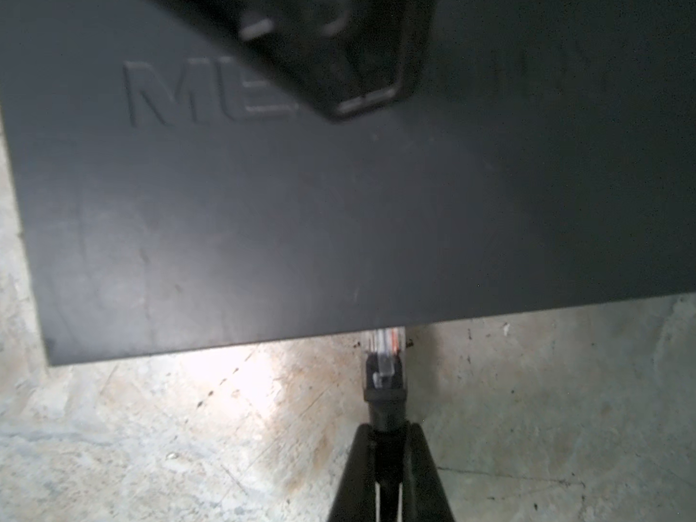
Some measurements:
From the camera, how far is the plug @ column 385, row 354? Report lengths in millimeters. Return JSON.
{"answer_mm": 85}
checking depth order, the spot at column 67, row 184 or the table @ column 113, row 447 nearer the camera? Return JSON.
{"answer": "spot at column 67, row 184"}
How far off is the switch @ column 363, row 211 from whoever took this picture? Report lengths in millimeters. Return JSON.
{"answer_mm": 72}
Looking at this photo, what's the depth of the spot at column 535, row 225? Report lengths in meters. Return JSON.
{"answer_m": 0.07}
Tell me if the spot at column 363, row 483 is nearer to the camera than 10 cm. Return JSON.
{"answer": true}
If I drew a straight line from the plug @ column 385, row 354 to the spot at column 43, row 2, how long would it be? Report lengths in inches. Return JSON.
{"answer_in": 4}
